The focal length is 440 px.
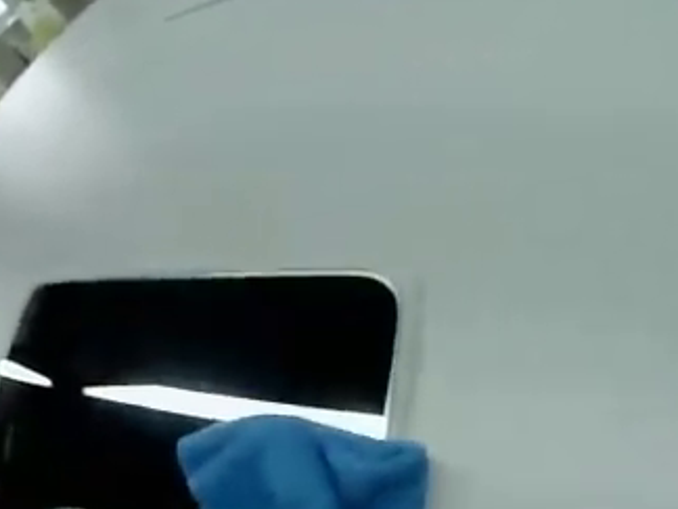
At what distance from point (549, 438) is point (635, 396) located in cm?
3.5

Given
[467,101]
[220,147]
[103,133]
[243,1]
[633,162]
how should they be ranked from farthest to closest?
[243,1], [103,133], [220,147], [467,101], [633,162]

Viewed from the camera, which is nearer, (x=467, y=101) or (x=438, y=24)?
(x=467, y=101)

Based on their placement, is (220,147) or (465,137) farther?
(220,147)

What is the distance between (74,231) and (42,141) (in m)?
0.206

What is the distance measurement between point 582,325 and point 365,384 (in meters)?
0.079

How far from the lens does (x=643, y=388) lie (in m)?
0.118

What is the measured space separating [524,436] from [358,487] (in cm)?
5.7

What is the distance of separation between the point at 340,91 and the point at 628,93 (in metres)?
0.164

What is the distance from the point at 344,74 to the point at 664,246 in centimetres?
19.5

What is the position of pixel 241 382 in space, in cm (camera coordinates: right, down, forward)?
(-3.5, 4.6, 15.2)

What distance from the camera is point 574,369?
0.129 meters

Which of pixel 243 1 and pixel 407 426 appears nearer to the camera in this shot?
pixel 407 426

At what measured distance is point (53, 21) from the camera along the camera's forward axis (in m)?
3.021

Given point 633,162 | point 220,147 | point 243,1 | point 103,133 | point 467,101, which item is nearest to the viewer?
point 633,162

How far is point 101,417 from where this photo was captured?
161 millimetres

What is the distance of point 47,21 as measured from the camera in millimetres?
2988

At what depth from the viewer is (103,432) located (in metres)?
0.156

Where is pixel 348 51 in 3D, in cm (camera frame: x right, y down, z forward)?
(0.9, -13.5, 27.0)

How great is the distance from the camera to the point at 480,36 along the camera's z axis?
24.7cm

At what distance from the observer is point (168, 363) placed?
166 millimetres

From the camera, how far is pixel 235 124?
25.5cm

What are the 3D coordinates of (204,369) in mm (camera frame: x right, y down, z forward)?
(-52, 43, 160)
